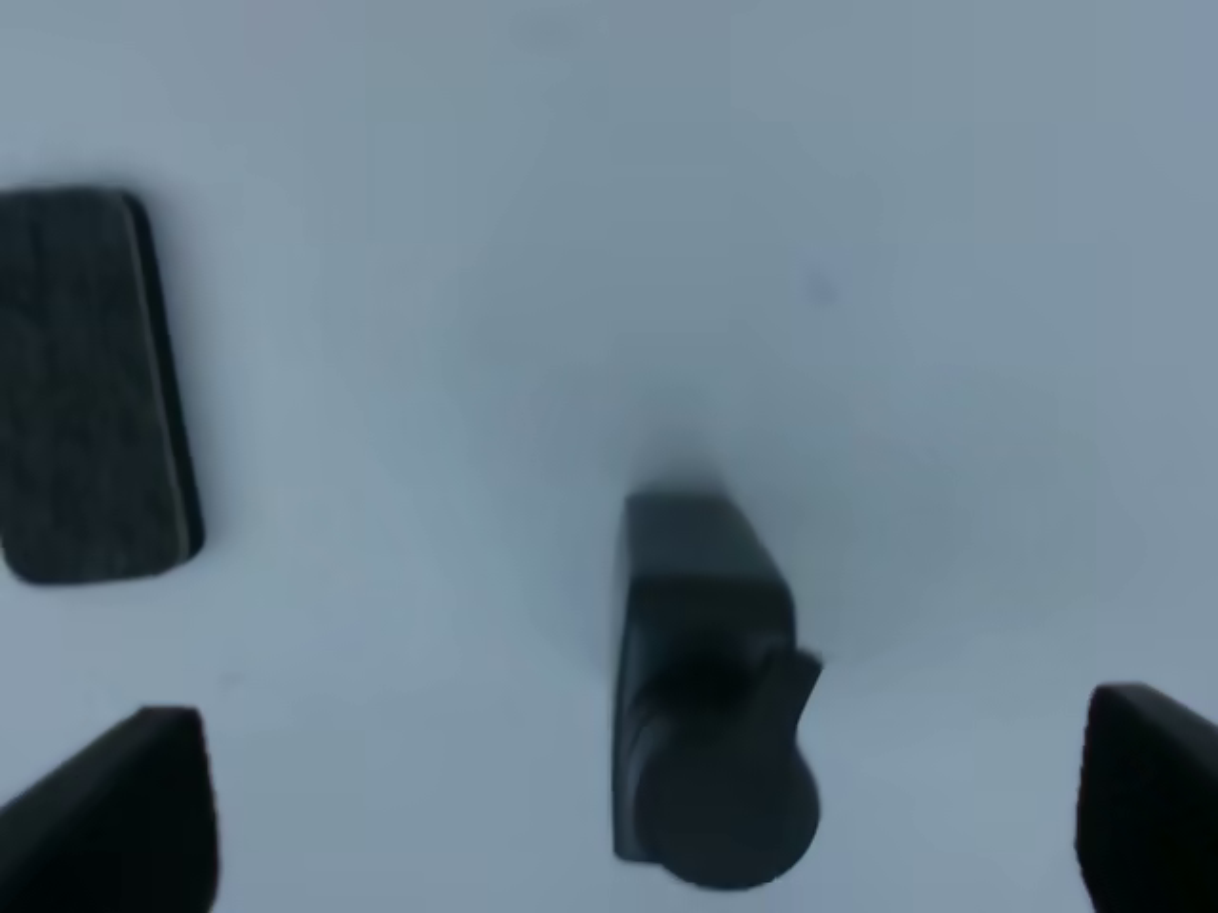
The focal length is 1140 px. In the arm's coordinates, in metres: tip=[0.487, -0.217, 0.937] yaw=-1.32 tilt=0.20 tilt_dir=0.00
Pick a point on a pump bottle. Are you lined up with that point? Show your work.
Pump bottle: at (707, 702)
Spot straight below the gripper: (582, 429)
Error right in the picture ≈ 0.017 m
Error up in the picture ≈ -0.027 m
Picture right, in the arm's axes = (cos(yaw), sin(yaw)) = (cos(-1.32), sin(-1.32)) = (0.248, -0.969)
Picture up, in the arm's axes = (-sin(yaw), cos(yaw)) = (0.969, 0.248)
Move = error right × picture right + error up × picture up = 0.017 × (0.248, -0.969) + (-0.027) × (0.969, 0.248) = (-0.022, -0.023) m
Target = tip + move = (0.487, -0.217) + (-0.022, -0.023) = (0.465, -0.240) m
Length of the move = √((-0.022)² + (-0.023)²) = 0.032 m
Lined up (within 0.02 m)? 0.032 ≥ 0.02, so no
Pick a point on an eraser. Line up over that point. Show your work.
Eraser: at (86, 379)
Spot straight below the gripper: (582, 429)
Error right in the picture ≈ -0.130 m
Error up in the picture ≈ 0.017 m
Picture right, in the arm's axes = (cos(yaw), sin(yaw)) = (cos(-1.32), sin(-1.32)) = (0.248, -0.969)
Picture up, in the arm's axes = (-sin(yaw), cos(yaw)) = (0.969, 0.248)
Move = error right × picture right + error up × picture up = -0.130 × (0.248, -0.969) + 0.017 × (0.969, 0.248) = (-0.016, 0.130) m
Target = tip + move = (0.487, -0.217) + (-0.016, 0.130) = (0.471, -0.087) m
Length of the move = √((-0.016)² + 0.130²) = 0.131 m
Lined up before moving (within 0.02 m)? 0.131 ≥ 0.02, so no
